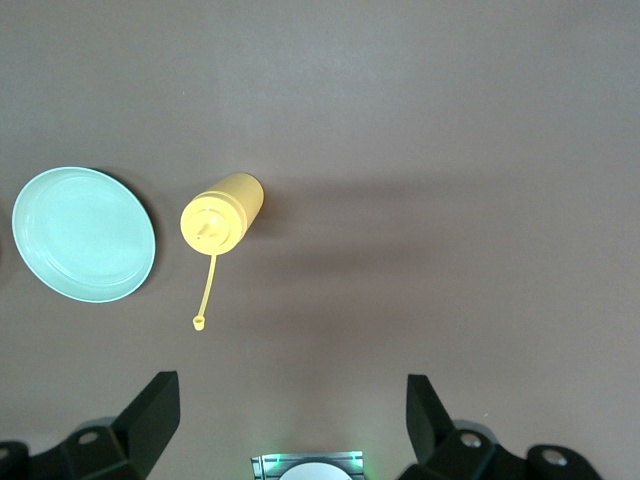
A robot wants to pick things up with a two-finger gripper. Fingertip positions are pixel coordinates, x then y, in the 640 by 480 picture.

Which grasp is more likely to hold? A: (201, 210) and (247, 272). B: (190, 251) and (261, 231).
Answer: B

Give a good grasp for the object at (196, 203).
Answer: [[177, 228], [258, 216]]

